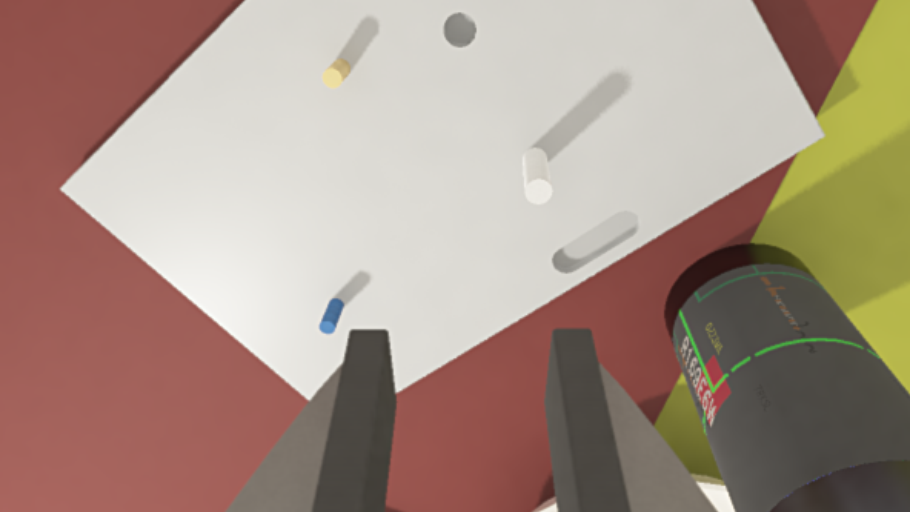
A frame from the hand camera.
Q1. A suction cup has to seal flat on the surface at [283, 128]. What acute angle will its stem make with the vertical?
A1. 0°.

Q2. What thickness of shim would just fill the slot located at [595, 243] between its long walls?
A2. 1.1 cm.

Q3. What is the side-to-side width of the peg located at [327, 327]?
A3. 0.6 cm.

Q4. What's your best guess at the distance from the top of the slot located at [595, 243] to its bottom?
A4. 0.4 cm.

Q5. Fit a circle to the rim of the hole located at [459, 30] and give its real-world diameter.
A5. 1.0 cm.

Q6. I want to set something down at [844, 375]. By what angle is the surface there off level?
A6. 90°.

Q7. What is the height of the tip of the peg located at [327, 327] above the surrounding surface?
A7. 1.5 cm.

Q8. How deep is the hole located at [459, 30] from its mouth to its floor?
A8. 0.6 cm.

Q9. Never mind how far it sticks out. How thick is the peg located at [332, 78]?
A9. 0.6 cm.

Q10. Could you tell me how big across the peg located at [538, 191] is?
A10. 0.8 cm.

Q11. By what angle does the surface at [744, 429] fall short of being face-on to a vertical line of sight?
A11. 90°.

